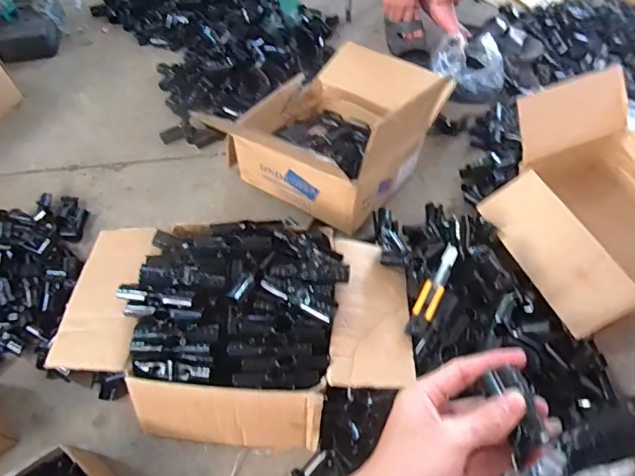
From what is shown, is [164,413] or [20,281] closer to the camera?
[164,413]

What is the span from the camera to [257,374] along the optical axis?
0.688 meters

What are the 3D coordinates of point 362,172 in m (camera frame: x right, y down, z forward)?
(0.084, -0.123, 0.850)

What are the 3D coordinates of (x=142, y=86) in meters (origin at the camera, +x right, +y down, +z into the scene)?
(-0.486, -0.422, 1.264)

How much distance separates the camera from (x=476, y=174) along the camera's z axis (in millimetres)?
1053

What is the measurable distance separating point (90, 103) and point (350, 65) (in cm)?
71.2

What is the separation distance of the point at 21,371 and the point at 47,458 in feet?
0.755

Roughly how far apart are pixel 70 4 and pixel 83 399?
3.886ft

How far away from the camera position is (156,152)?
111.9 cm

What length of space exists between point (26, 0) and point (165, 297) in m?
1.156

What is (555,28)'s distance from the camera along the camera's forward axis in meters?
1.380

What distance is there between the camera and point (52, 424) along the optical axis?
778 mm

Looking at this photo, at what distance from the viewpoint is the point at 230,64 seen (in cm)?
116.8

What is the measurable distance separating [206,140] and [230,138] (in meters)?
0.159

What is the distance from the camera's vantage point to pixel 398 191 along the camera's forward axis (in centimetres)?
105.4

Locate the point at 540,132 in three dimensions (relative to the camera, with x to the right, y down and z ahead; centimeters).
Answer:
(44.1, -20.9, 89.2)

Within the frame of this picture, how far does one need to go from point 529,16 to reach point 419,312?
3.902ft

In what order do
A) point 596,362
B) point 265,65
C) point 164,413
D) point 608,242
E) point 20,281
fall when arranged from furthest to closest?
1. point 265,65
2. point 608,242
3. point 20,281
4. point 596,362
5. point 164,413

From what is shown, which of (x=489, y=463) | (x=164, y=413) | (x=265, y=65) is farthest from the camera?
(x=265, y=65)

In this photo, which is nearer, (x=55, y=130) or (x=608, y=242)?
(x=608, y=242)

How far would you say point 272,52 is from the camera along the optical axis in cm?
116.2

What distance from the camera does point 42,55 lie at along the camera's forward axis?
1379 mm

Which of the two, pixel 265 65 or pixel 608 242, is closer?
pixel 608 242
